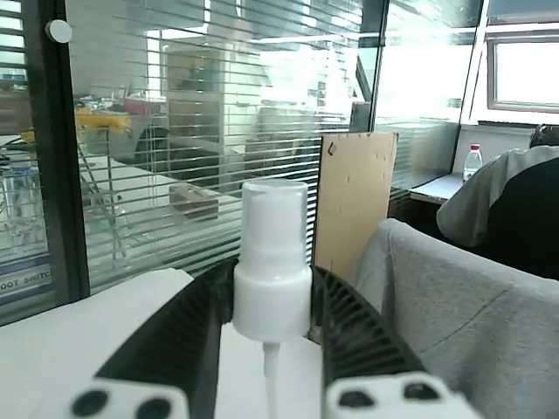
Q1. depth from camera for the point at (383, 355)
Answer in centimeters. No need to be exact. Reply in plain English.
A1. From where the picture was taken, the point at (383, 355) is about 9 cm away.

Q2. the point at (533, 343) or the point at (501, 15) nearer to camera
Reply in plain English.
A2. Between the point at (533, 343) and the point at (501, 15), the one closer to the camera is the point at (533, 343).

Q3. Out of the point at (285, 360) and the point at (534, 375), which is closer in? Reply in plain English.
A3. From the camera's viewpoint, the closer of the point at (285, 360) and the point at (534, 375) is the point at (534, 375).

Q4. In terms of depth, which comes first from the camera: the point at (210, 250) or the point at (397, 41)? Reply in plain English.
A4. Comparing the point at (210, 250) with the point at (397, 41), the nearer to the camera is the point at (210, 250).

